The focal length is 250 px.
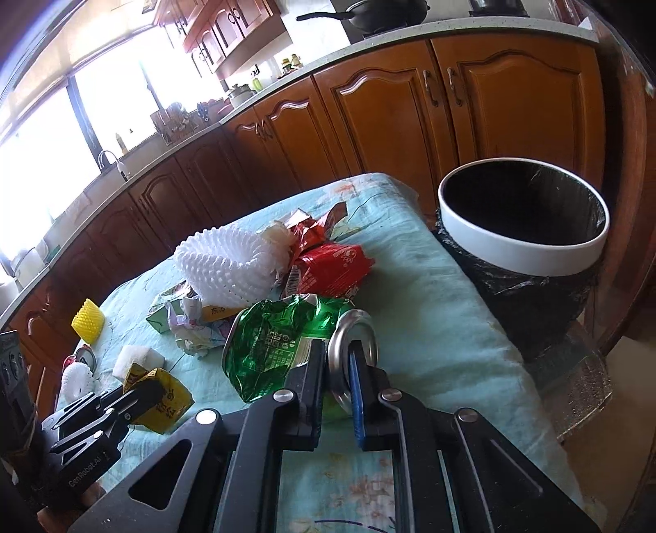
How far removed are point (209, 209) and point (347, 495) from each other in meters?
1.608

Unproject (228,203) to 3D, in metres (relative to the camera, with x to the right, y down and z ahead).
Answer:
(-0.669, -0.493, 1.461)

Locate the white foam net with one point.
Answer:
(228,263)

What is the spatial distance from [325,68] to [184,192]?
1080 mm

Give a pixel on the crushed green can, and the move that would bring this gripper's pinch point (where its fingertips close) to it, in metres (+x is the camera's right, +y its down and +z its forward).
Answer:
[287,347], offset (-0.023, -0.005, -0.014)

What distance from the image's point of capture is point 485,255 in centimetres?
18.1

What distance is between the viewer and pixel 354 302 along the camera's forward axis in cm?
20.0

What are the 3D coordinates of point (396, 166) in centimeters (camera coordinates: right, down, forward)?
(21.4, -39.0, 78.0)

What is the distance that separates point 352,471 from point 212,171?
162.3cm

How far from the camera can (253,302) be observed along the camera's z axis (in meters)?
0.191

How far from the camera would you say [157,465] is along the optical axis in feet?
0.136

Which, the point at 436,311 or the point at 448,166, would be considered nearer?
the point at 436,311

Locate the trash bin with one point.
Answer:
(520, 254)

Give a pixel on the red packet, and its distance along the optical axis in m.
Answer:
(331, 266), 0.178 m

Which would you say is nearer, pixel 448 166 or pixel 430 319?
pixel 430 319

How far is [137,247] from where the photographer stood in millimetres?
1137

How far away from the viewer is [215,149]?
127.9 cm

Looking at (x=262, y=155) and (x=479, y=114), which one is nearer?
(x=479, y=114)

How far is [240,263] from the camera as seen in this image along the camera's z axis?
0.183 m

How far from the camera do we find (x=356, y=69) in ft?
1.863

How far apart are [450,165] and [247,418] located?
2.595 feet
